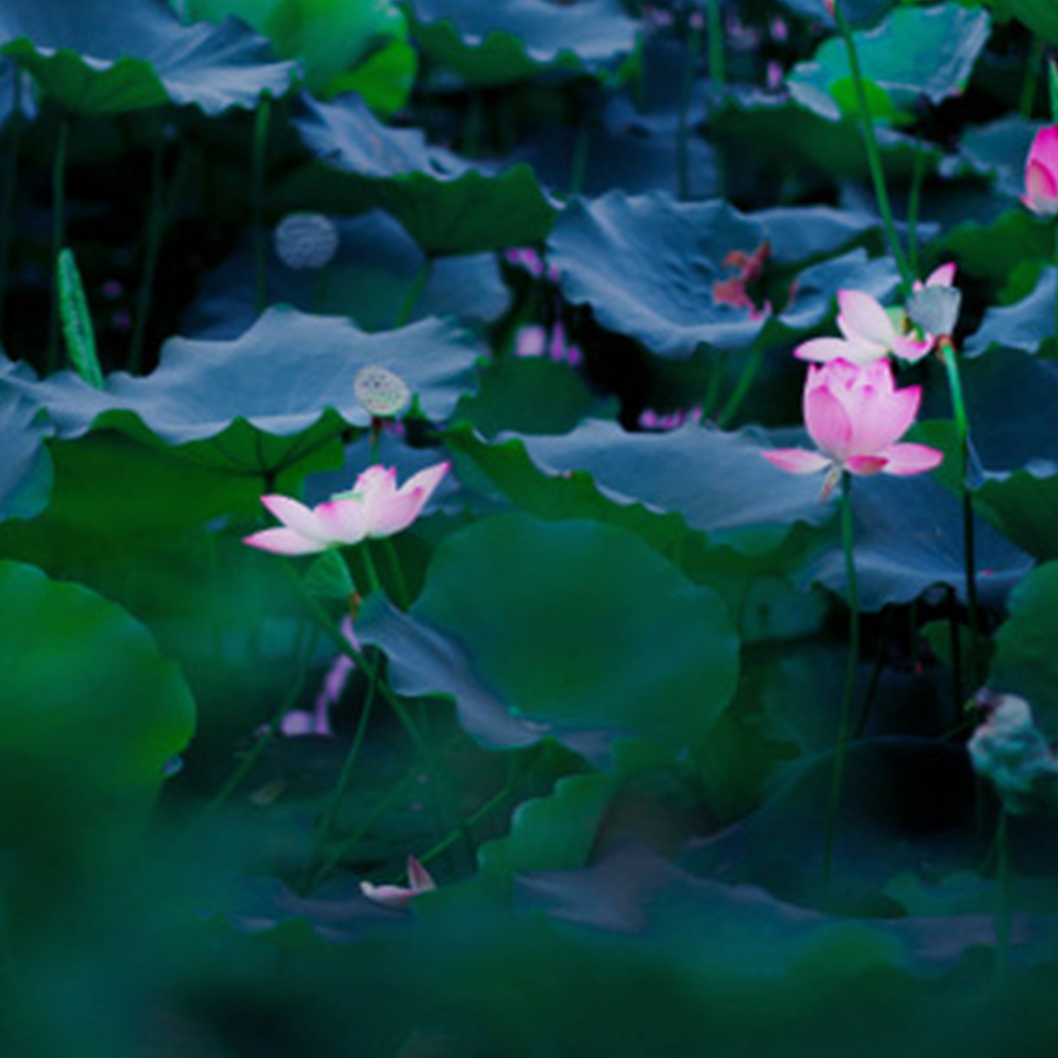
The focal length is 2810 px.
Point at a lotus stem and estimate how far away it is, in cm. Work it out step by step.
Location: (846, 684)
Opposite edges: (829, 894), (853, 478)
Apparent size = sqrt((853 - 829)^2 + (894 - 478)^2) = 417 px
True size ≈ 36.0 cm
Distance from the camera = focal length * true size / apparent size = 2810 * 36.0 / 417 = 242.6 cm
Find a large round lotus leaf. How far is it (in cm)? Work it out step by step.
Location: (265, 387)
Opposite edges: (52, 417), (478, 356)
Apparent size = sqrt((478 - 52)^2 + (417 - 356)^2) = 430 px
True size ≈ 44.7 cm
Distance from the camera = focal length * true size / apparent size = 2810 * 44.7 / 430 = 292.1 cm
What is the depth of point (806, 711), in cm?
271.6
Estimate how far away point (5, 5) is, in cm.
356.0
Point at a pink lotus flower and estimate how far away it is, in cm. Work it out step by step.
Location: (349, 512)
Opposite edges: (248, 542), (444, 474)
Apparent size = sqrt((444 - 248)^2 + (542 - 474)^2) = 207 px
True size ≈ 18.0 cm
Distance from the camera = focal length * true size / apparent size = 2810 * 18.0 / 207 = 244.3 cm
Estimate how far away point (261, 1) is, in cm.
372.7
